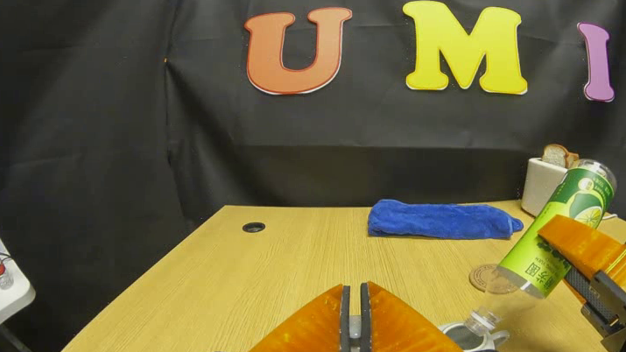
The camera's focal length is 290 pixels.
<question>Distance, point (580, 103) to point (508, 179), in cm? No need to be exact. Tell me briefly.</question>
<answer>~36 cm</answer>
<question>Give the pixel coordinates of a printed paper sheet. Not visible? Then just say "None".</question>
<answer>None</answer>
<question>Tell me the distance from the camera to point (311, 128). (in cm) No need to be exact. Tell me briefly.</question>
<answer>Depth: 72 cm.</answer>
